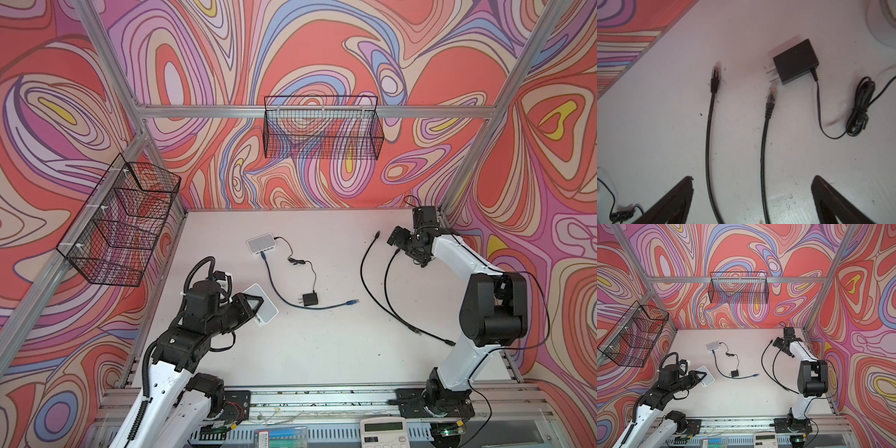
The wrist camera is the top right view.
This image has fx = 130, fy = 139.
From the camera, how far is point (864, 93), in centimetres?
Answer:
I'd say 14.4 cm.
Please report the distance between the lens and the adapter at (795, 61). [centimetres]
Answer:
Its depth is about 16.0 cm.
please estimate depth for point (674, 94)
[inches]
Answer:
Estimated at 10.2 in.
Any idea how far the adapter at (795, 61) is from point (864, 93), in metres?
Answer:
They're about 0.088 m apart.
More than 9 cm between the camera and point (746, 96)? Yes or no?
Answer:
Yes.
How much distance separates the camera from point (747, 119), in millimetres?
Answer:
205 mm.
